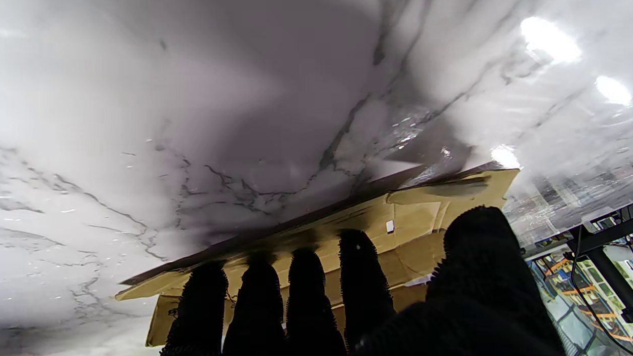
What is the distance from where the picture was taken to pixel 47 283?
115 mm

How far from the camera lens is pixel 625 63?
99 millimetres

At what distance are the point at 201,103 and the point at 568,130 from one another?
0.547ft

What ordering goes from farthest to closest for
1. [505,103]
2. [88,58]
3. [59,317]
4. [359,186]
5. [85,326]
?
[85,326] > [59,317] > [359,186] > [505,103] > [88,58]

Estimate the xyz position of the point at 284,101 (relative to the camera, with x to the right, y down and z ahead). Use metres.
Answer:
(-0.008, -0.019, 0.068)

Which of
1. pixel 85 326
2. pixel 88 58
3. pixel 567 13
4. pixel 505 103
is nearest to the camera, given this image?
pixel 88 58

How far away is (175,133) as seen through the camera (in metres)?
0.066

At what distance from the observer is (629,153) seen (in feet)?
0.706

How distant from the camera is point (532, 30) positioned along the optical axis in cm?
7.2

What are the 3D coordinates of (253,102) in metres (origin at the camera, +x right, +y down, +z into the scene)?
(-0.015, -0.018, 0.065)

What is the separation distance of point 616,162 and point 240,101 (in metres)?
0.310

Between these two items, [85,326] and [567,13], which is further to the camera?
[85,326]

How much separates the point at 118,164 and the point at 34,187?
2.2 cm

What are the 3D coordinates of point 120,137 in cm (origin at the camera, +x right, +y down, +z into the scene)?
(-4.5, -0.9, 6.2)

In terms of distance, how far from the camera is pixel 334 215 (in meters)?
0.123

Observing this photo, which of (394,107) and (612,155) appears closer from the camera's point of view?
(394,107)

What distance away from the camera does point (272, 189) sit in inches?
4.01

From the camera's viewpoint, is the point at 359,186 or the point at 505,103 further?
the point at 359,186

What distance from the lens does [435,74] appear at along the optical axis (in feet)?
0.247

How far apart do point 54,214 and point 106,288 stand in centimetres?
8.4

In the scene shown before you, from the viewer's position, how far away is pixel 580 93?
10.8 cm

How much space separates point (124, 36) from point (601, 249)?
3.290 feet

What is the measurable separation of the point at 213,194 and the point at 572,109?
15.0 cm
